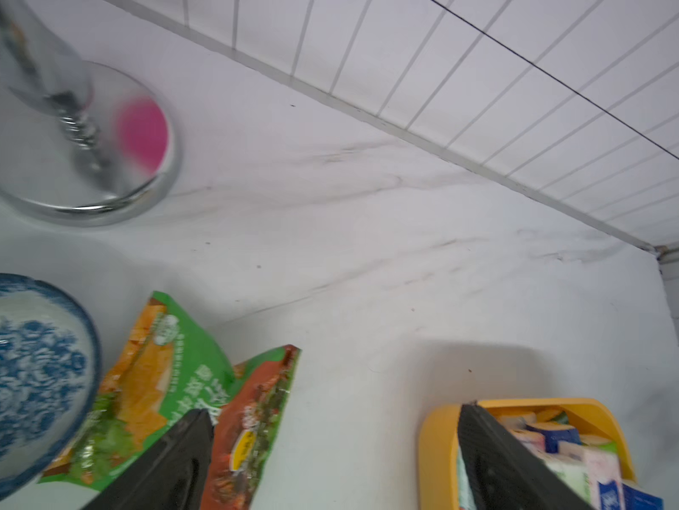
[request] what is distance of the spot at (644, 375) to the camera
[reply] 19.5 in
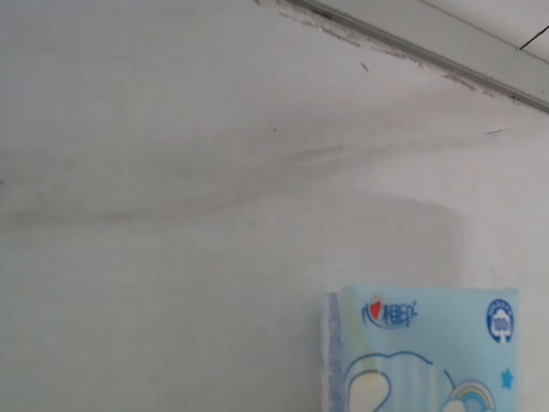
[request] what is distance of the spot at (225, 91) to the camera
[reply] 5.1 in
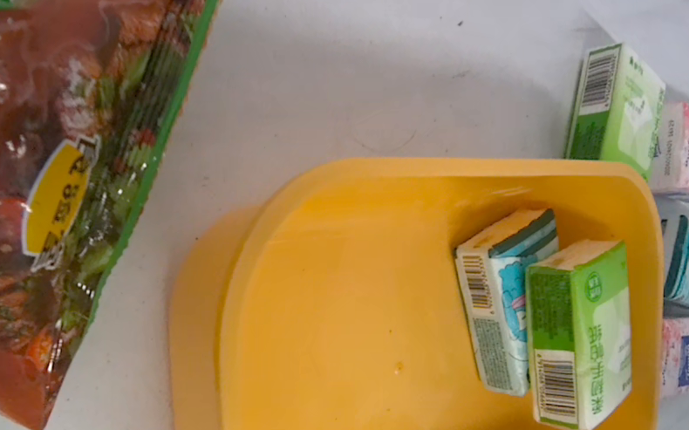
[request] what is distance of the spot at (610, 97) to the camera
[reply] 13.7 in
